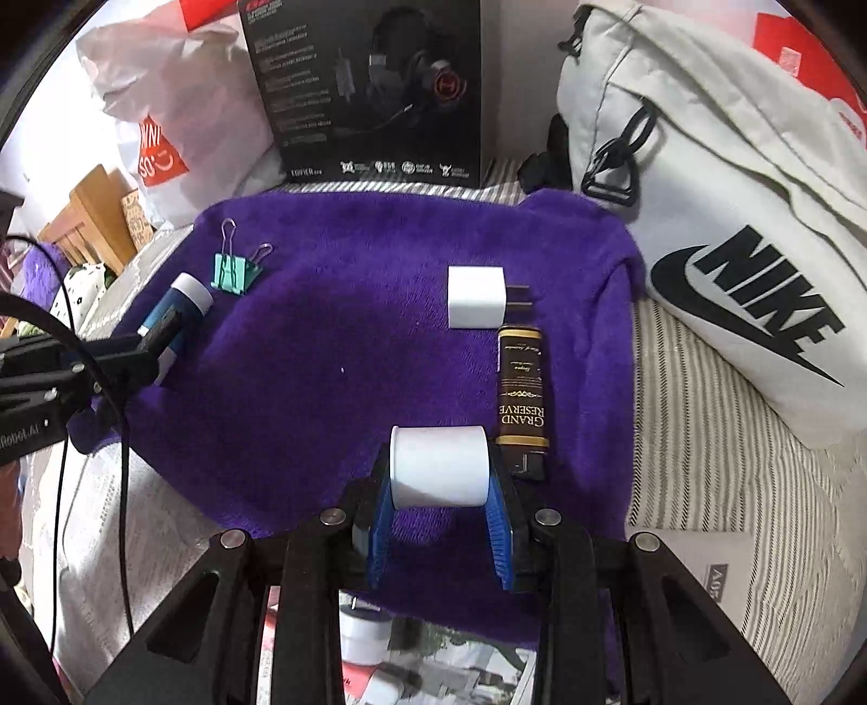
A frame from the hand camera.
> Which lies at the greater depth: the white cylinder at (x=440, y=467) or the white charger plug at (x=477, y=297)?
The white charger plug
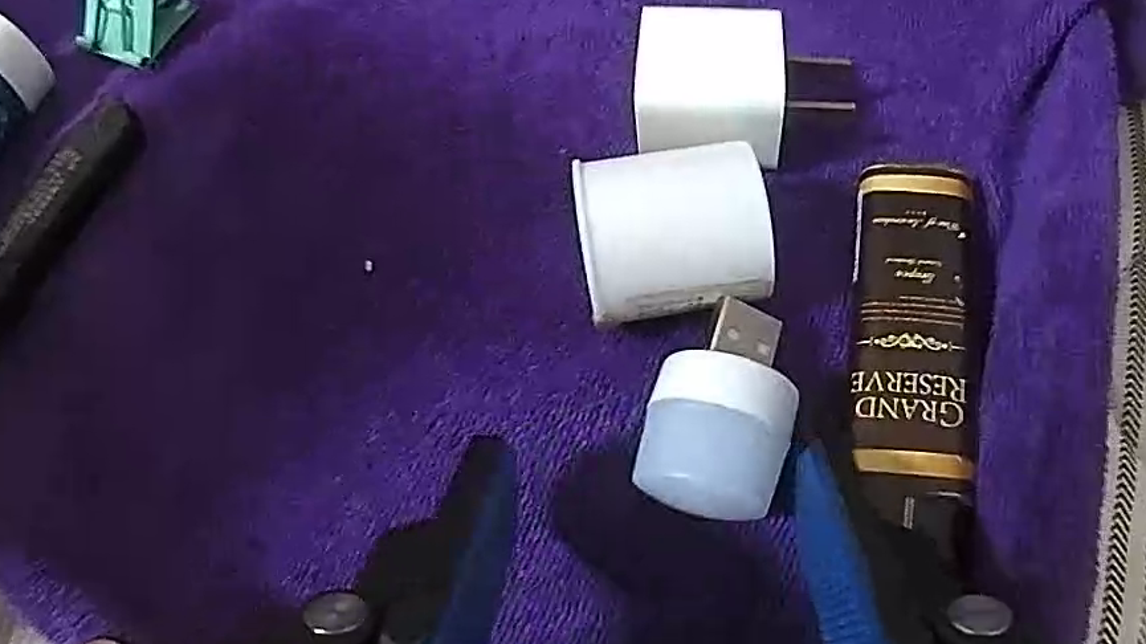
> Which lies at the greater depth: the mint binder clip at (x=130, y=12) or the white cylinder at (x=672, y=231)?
The mint binder clip
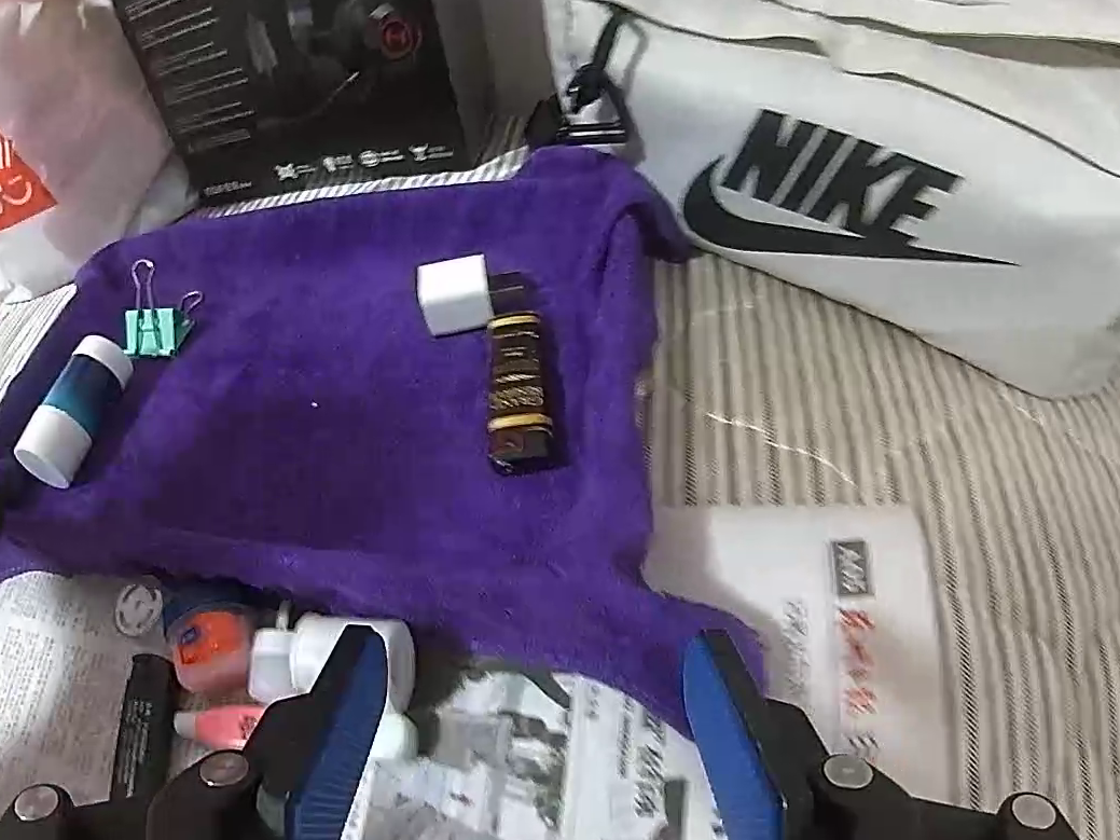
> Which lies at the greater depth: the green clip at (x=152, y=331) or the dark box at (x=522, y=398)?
The green clip
